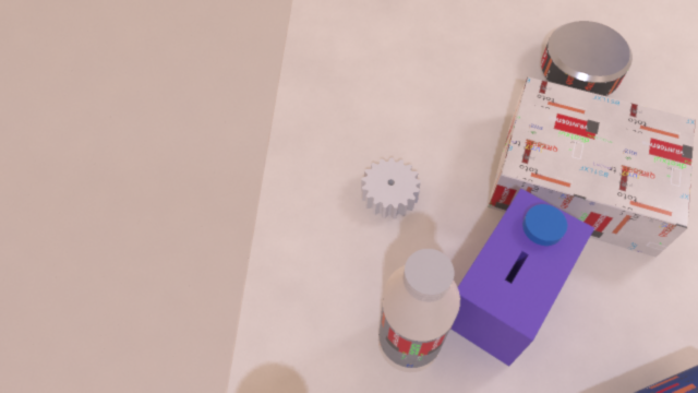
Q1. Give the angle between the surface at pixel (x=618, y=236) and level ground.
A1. 90°

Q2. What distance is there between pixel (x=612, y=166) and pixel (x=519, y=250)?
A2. 0.13 metres

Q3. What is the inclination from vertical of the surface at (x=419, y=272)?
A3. 90°

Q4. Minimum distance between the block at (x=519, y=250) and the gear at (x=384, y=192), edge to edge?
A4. 0.08 metres

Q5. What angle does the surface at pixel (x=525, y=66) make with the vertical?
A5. 90°

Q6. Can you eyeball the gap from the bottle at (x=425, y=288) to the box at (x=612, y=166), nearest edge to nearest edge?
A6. 0.12 metres

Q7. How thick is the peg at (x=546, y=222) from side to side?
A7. 0.03 metres

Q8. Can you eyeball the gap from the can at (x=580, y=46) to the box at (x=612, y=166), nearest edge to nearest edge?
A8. 0.04 metres

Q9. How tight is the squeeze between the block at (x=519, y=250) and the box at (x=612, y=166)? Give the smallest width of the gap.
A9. 0.02 metres

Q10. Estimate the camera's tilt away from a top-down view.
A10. 30°

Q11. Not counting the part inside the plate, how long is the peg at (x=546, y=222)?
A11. 0.01 metres

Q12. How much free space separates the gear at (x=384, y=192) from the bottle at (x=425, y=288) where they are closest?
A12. 0.09 metres

